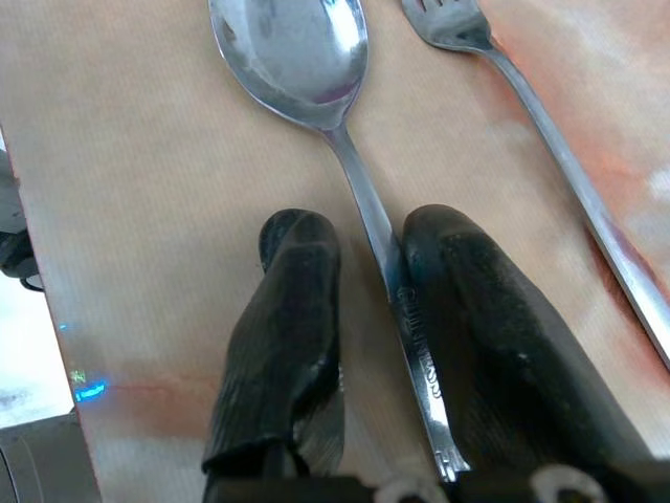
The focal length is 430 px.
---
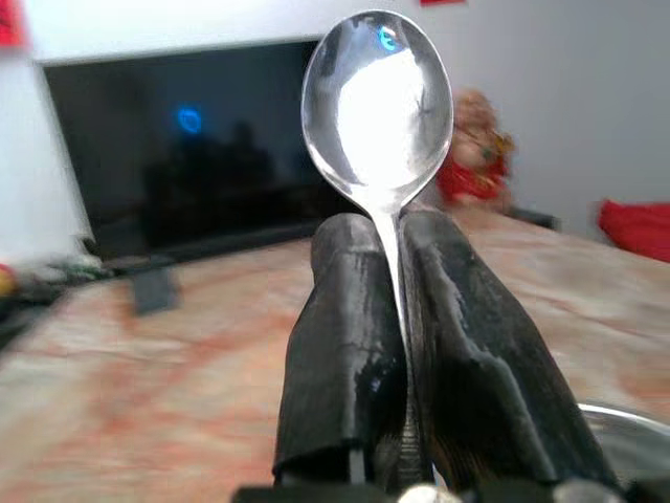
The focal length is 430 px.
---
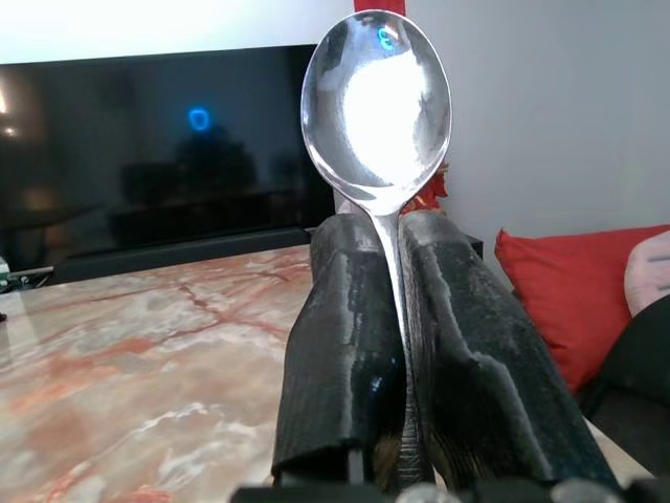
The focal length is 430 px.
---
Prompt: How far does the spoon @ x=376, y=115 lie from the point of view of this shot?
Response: Depth: 4.3in.

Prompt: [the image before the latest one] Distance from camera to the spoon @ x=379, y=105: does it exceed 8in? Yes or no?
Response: No

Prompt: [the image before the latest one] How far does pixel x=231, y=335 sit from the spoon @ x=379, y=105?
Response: Somewhere around 19.6in.

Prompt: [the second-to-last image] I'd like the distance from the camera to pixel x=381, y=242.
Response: That's 3.5in.

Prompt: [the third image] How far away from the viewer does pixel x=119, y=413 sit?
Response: Maybe 16.2in.

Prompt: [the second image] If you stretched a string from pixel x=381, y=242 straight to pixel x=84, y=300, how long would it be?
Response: Somewhere around 35.1in.

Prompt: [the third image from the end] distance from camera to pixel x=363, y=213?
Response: Approximately 4.0in.

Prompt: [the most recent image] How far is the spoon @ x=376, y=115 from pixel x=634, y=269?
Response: About 36.0in.

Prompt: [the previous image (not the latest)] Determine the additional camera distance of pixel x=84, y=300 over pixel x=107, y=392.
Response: Pixel x=84, y=300 is 13.9in farther back.

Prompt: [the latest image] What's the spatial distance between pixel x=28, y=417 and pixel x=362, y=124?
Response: 19.2in or so.

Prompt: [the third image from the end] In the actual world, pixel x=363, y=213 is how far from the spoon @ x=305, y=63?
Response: About 1.8in apart.

